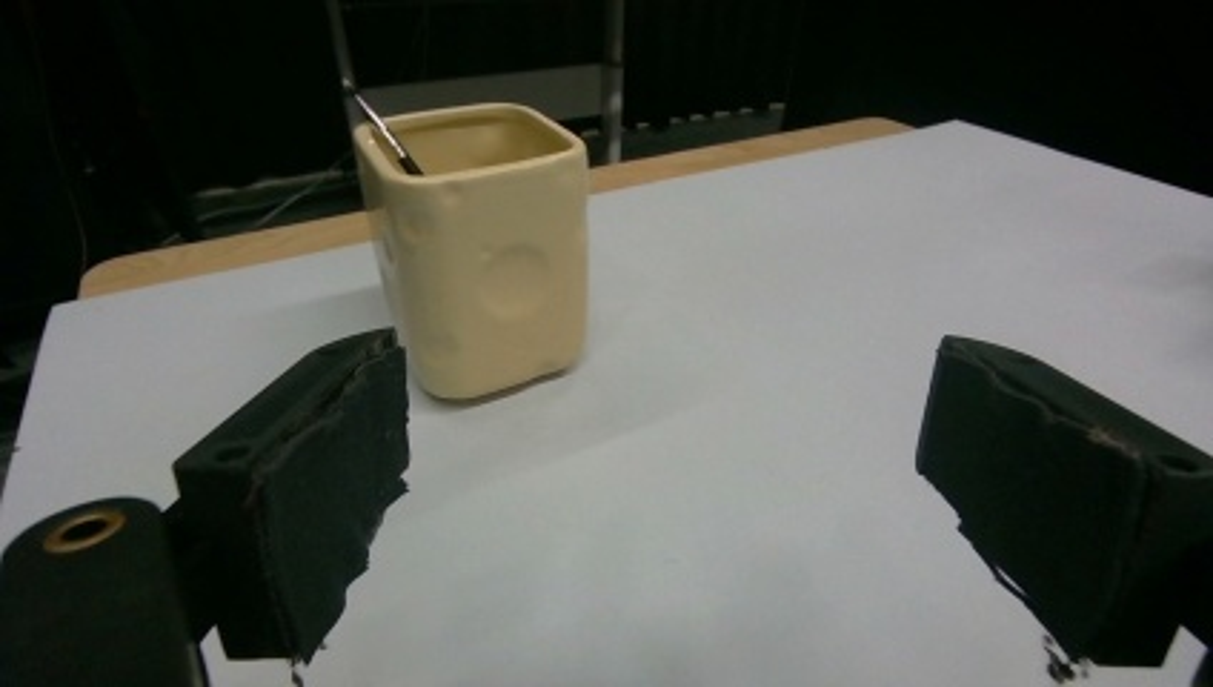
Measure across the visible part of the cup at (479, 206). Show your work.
Real size ≈ 13.1 cm
Edge pixels: (463, 108), (509, 385)
Size in the image = √((509 - 463)² + (385 - 108)²) = 281 px
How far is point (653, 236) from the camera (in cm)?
43.1
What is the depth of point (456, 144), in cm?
29.5
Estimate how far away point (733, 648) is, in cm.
19.9
